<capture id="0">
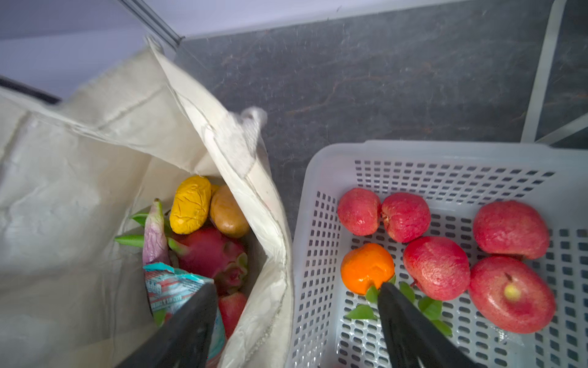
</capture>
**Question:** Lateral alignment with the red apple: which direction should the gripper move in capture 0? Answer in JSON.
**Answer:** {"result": "right"}

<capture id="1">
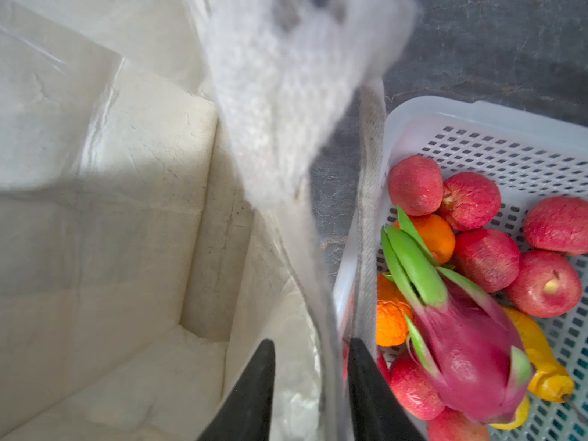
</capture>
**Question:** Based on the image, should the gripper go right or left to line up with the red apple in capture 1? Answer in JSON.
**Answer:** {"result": "right"}

